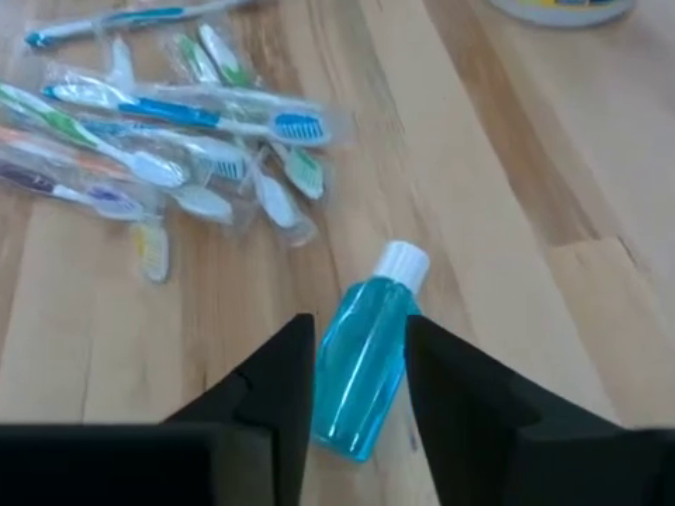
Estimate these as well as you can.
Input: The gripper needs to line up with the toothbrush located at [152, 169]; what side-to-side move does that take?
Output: 0.093 m to the left
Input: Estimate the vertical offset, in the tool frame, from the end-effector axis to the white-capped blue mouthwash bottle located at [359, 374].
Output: 0.046 m down
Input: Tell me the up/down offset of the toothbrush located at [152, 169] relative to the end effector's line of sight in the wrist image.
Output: 0.015 m up
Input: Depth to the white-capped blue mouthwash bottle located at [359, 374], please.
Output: 0.171 m
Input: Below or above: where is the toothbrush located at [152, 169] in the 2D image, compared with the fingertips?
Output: above
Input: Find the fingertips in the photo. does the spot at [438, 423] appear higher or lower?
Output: lower
